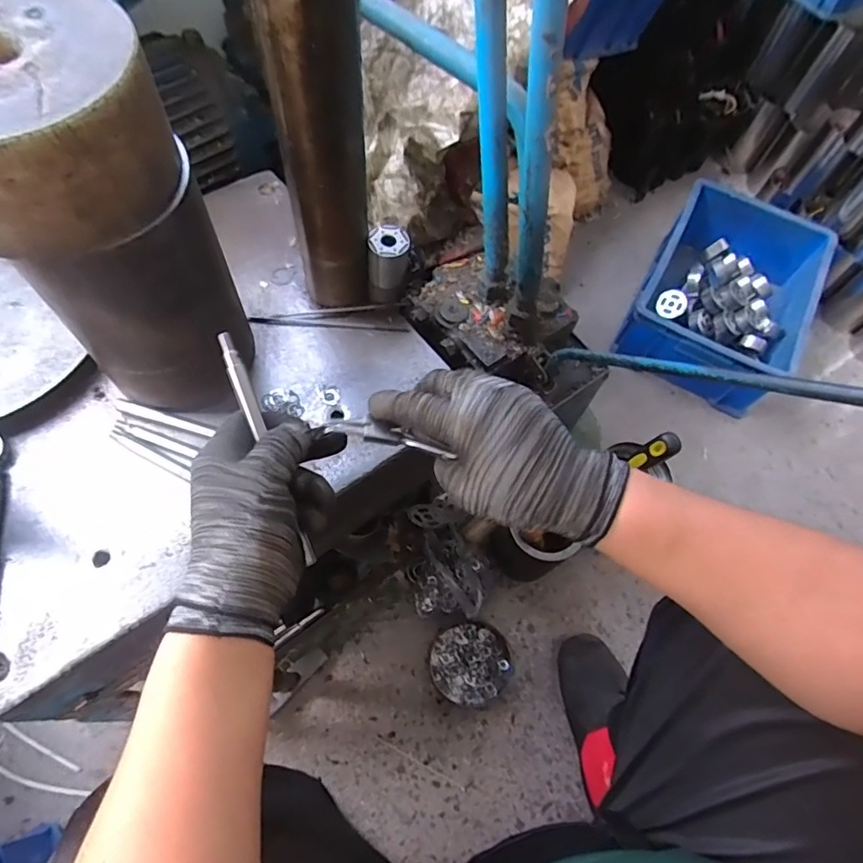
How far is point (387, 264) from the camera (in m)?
0.495
